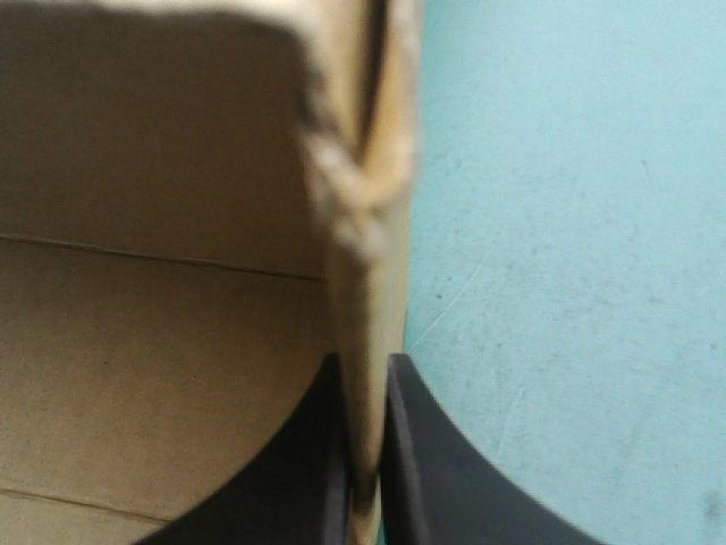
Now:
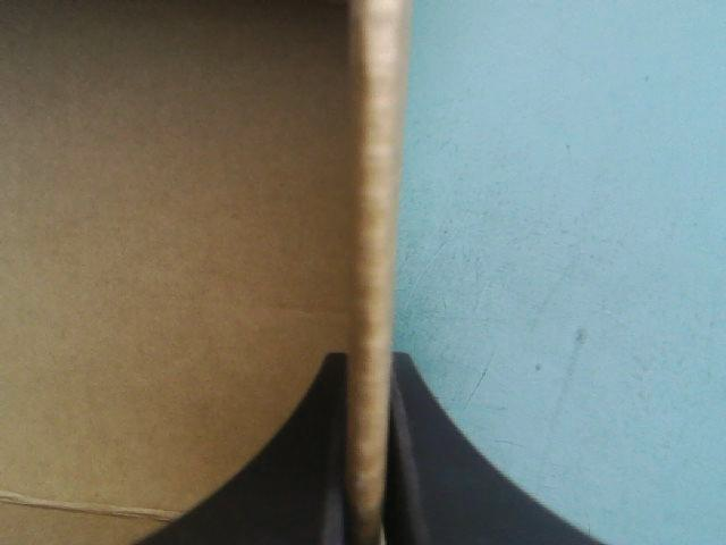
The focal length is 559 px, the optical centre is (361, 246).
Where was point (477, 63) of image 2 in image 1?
[488, 48]
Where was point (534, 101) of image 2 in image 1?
[582, 98]
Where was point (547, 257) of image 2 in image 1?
[629, 345]
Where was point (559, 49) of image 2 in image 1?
[614, 29]
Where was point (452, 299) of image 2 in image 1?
hidden
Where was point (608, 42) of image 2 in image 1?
[687, 21]
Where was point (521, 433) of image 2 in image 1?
out of view
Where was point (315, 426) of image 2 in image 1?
on the gripper
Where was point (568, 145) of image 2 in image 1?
[645, 161]
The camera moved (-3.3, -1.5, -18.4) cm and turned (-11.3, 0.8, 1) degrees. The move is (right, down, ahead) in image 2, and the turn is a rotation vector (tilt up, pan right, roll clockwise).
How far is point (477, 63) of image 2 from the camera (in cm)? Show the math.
Same point in image 1: (488, 48)
Lens distortion: small
With the camera's turn undone = (488, 48) rotated by (11.3, -0.8, -1) degrees = (487, -89)
Parallax in y = -89 - 63 = -152 px
Pixels from centre = -89 - 246 = -335 px
Depth = (focal length · move down - pixels from centre · move ahead) / parallax = (559 · (-1.5) - (-335) · (-18.4)) / (-152) = (-838.5 - 6164) / (-152) = -7002.5 / (-152) = 46.1 cm
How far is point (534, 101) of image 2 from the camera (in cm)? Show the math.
Same point in image 1: (582, 98)
Lens distortion: small
With the camera's turn undone = (582, 98) rotated by (11.3, -0.8, -1) degrees = (586, -31)
Parallax in y = -31 - 101 = -132 px
Pixels from centre = -31 - 246 = -277 px
Depth = (focal length · move down - pixels from centre · move ahead) / parallax = (559 · (-1.5) - (-277) · (-18.4)) / (-132) = (-838.5 - 5096.8) / (-132) = -5935.3 / (-132) = 45.0 cm
